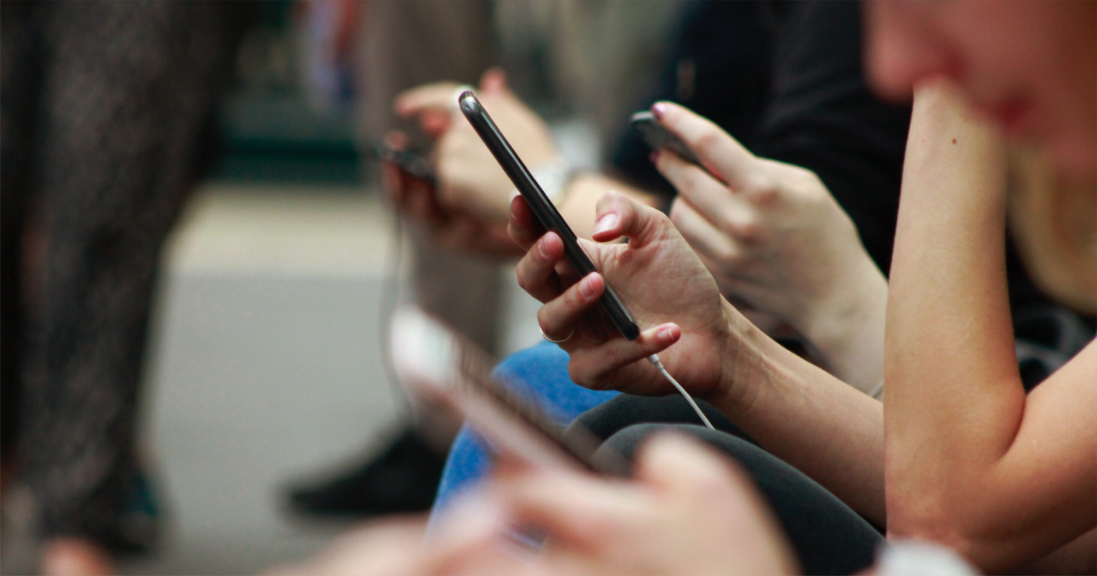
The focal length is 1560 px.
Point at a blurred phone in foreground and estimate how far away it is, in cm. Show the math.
Pixel: (485, 396)
Edge pixels: (393, 330), (625, 473)
Apparent size = √((625 - 393)² + (473 - 330)²) = 273 px
Real size ≈ 10.6 cm
Depth = focal length · real size / apparent size = 1560 · 10.6 / 273 = 60.6 cm
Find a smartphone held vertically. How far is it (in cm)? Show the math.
Pixel: (543, 206)
Edge pixels: (462, 92), (635, 338)
Apparent size = √((635 - 462)² + (338 - 92)²) = 301 px
Real size ≈ 13.9 cm
Depth = focal length · real size / apparent size = 1560 · 13.9 / 301 = 72.0 cm
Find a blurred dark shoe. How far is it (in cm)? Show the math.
Pixel: (379, 483)
Edge pixels: (293, 509), (445, 462)
Apparent size = √((445 - 293)² + (509 - 462)²) = 159 px
Real size ≈ 21.0 cm
Depth = focal length · real size / apparent size = 1560 · 21.0 / 159 = 206.0 cm
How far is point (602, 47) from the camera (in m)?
1.75
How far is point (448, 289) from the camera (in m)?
2.12
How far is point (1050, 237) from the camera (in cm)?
92.8
